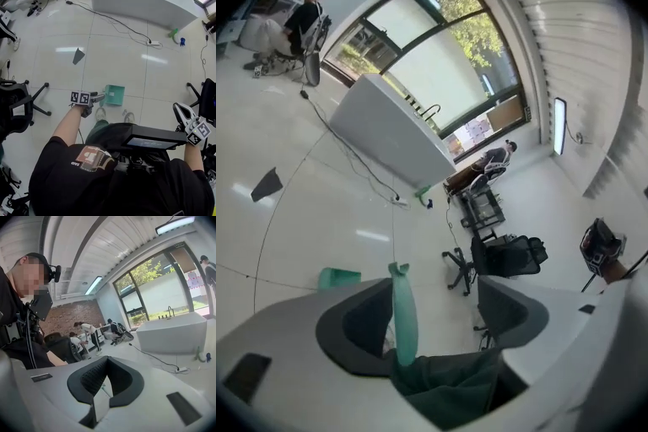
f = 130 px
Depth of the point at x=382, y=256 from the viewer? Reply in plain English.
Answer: I'd estimate 1.35 m.
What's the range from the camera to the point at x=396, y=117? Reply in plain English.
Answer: 1.45 m or so.
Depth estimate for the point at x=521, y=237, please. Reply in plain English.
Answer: Approximately 2.40 m.
